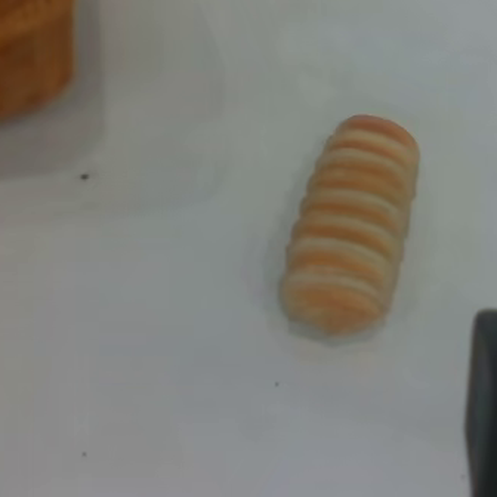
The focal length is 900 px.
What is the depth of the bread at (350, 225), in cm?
51.5
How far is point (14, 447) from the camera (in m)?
0.451
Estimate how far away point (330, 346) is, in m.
0.499
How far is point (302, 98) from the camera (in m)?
0.615
